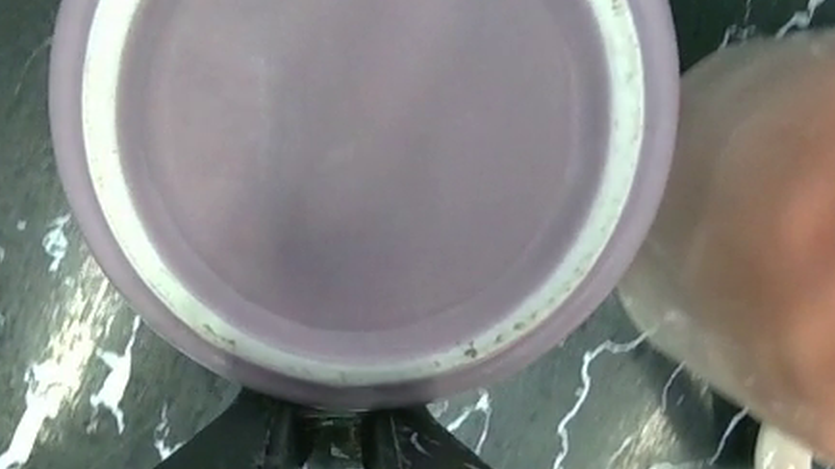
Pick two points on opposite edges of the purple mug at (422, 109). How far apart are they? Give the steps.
Real span ≈ 7.7 cm
Opposite edges: (50, 109), (676, 109)
Span in the image = 676 - 50 = 626 px
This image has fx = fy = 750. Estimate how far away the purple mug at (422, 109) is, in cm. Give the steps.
Distance from the camera = focal length * real span / span in the image = 750 * 7.7 / 626 = 9.2 cm
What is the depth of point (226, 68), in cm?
9.1
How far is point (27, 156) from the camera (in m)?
0.179
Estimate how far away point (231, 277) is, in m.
0.097
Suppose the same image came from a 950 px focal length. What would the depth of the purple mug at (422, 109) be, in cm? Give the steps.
Distance from the camera = focal length * real span / span in the image = 950 * 7.7 / 626 = 11.7 cm
